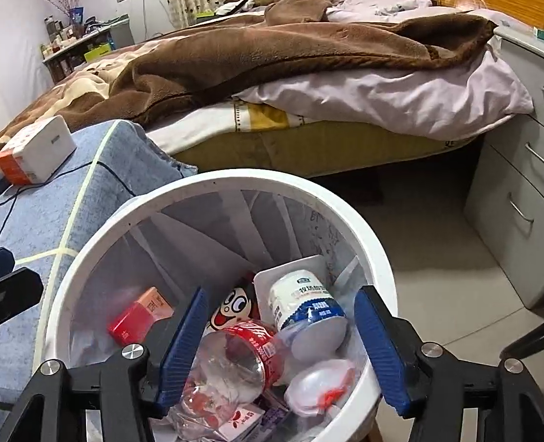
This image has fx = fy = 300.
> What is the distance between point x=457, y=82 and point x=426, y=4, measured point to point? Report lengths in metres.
0.793
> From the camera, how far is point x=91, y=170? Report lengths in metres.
0.325
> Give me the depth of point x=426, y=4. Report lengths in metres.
0.896
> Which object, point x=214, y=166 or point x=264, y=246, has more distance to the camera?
point x=214, y=166
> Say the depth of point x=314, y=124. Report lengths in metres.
0.572
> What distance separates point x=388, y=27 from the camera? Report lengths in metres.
0.564
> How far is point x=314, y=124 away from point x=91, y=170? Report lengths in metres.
0.419
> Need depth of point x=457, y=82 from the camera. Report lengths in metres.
0.494
